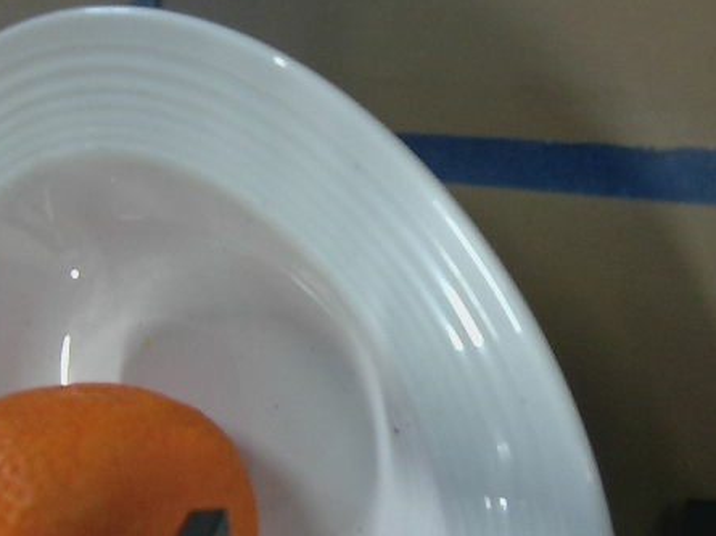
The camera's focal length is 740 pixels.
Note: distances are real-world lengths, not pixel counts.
Q: Length of the straight line joining the spot at (462, 123) and the spot at (224, 216)?
A: The direct distance between the spot at (462, 123) and the spot at (224, 216) works out to 2.1 inches.
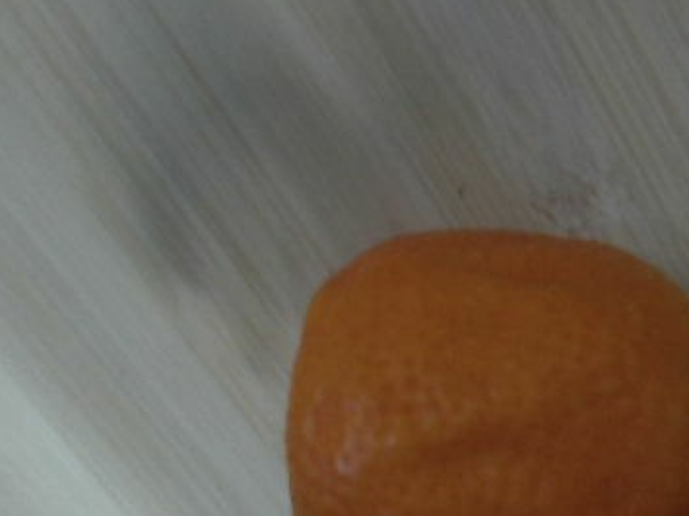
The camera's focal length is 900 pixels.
Q: Length of the straight line joining the spot at (117, 127) and the spot at (577, 18)?
A: The direct distance between the spot at (117, 127) and the spot at (577, 18) works out to 3.4 inches.
